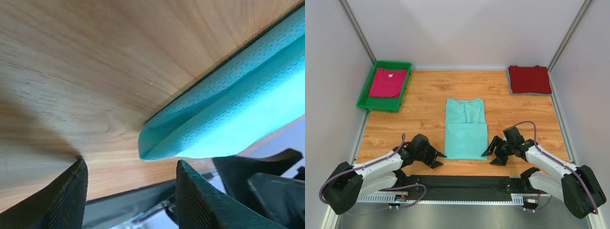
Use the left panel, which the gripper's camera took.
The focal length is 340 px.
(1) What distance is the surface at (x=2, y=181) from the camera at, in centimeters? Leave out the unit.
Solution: 11.6
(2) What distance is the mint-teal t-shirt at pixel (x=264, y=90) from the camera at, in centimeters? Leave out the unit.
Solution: 13.5
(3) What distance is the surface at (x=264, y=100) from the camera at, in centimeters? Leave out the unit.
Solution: 14.3
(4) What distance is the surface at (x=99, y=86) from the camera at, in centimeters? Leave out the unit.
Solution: 9.5
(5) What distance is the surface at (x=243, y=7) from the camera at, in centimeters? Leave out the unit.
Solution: 10.3
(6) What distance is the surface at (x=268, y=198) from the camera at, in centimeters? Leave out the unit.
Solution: 31.3
